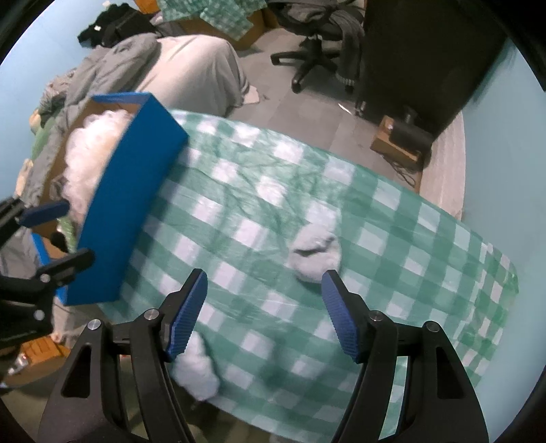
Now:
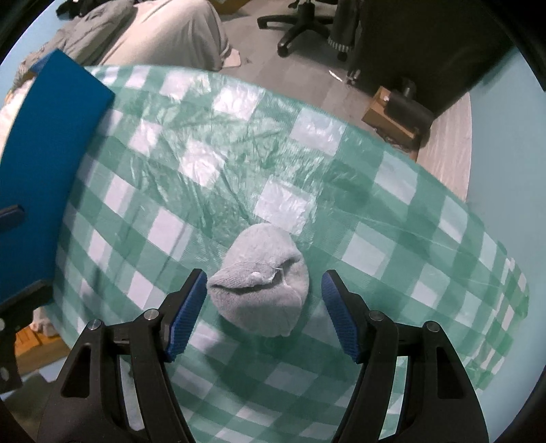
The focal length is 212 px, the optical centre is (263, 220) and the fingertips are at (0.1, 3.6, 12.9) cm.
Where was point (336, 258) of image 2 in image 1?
[354, 243]
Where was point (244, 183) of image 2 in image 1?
[298, 203]
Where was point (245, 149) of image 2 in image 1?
[298, 182]
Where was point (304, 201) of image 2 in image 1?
[334, 211]
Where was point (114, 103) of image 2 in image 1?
[189, 142]
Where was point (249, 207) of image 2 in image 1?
[302, 216]
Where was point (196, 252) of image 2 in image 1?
[271, 244]
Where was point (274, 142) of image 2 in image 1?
[315, 178]
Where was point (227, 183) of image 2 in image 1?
[288, 203]
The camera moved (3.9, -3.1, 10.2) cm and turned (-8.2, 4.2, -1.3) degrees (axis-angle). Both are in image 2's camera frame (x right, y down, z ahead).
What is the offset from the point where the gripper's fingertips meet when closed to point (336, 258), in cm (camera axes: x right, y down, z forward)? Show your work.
Same point in image 1: (354, 243)
Lens distortion: small
Corrected for the turn = (354, 243) rotated by (8.2, -4.2, 1.3) degrees = (335, 214)
Disparity in y = 214 - 258 = -44 px
Pixels from centre = 214 - 220 = -6 px
Depth = (focal length · move down - pixels from centre · move ahead) / disparity = (212 · (-3.1) - (-6) · 10.2) / (-44) = (-657.2 - (-61.2)) / (-44) = -596 / (-44) = 13.5 cm
Right of the camera ≈ 4.9 cm
Down from the camera ≈ 2.6 cm
From the fingertips = (right, down, depth) - fingertips = (4.9, 2.6, 13.5) - (0.1, 3.6, 12.9) = (4.8, -1.0, 0.6) cm
Between the fingers? maybe
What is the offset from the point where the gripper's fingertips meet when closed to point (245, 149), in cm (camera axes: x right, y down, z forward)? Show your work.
Same point in image 1: (298, 182)
Lens distortion: small
Corrected for the turn = (298, 182) rotated by (8.2, -4.2, 1.3) degrees = (284, 151)
Disparity in x = 284 - 245 = 39 px
Pixels from centre = 284 - 263 = 21 px
Depth = (focal length · move right - pixels from centre · move ahead) / disparity = (212 · 3.9 - 21 · 10.2) / 39 = (826.8 - 214.2) / 39 = 612.6 / 39 = 15.7 cm
Right of the camera ≈ -1.4 cm
Down from the camera ≈ -5.5 cm
From the fingertips = (right, down, depth) - fingertips = (-1.4, -5.5, 15.7) - (0.1, 3.6, 12.9) = (-1.5, -9.1, 2.8) cm
Between the fingers? no
